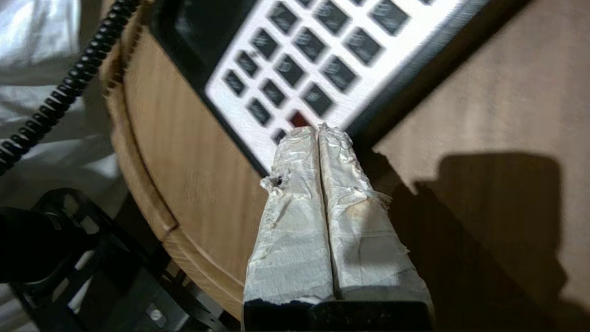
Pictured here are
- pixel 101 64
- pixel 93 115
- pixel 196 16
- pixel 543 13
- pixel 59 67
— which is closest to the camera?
pixel 543 13

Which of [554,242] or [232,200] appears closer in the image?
[554,242]

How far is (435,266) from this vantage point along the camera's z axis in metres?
0.17

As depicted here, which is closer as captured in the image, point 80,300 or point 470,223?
point 470,223

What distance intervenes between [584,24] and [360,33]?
0.314ft

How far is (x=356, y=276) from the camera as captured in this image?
74 mm

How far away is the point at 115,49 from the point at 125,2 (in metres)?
0.04

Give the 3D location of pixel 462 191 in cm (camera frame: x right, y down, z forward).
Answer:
(8.1, 1.2, 16.7)

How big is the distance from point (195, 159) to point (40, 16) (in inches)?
10.76

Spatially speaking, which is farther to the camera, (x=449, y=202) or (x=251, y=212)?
(x=251, y=212)

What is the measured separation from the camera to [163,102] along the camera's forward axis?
250 mm

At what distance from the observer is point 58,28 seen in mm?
358

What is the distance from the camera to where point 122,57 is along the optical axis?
0.27 meters

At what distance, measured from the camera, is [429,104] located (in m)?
0.17

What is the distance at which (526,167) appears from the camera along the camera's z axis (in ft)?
0.51

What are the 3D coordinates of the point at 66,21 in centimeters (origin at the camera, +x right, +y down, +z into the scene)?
(-24.8, -15.7, 35.7)

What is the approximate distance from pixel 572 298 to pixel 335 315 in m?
0.14

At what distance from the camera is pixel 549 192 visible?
0.15m

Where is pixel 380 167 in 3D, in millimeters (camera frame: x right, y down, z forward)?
(45, 1, 184)

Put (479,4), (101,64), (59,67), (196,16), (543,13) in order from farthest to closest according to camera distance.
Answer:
(59,67) > (101,64) > (196,16) > (543,13) > (479,4)

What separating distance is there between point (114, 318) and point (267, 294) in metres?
0.43

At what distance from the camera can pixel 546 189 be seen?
153 mm

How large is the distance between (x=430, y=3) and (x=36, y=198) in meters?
0.58
